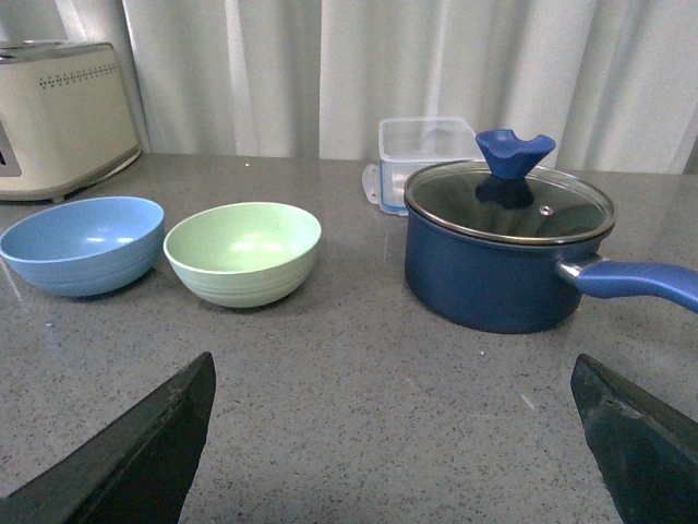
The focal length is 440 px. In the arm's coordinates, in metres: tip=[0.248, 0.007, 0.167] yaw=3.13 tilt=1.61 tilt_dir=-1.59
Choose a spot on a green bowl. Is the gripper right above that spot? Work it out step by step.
Green bowl: pixel (241, 255)
Where the gripper would land: below the image
Gap right in the image ≈ -0.120 m
Gap up in the image ≈ 0.311 m
Image right, in the arm's axes = (cos(yaw), sin(yaw)) = (cos(3.13), sin(3.13)) = (-1.000, 0.012)
Image up, in the arm's axes = (-sin(yaw), cos(yaw)) = (-0.012, -1.000)
Move = gap right * image right + gap up * image up = -0.120 * (-1.000, 0.012) + 0.311 * (-0.012, -1.000) = (0.116, -0.312) m
Goal = tip + move = (0.248, 0.007) + (0.116, -0.312) = (0.364, -0.305) m
Distance to move = sqrt(0.116^2 + (-0.312)^2) = 0.333 m
Lined up (within 0.02 m)? 0.333 >= 0.02, so no
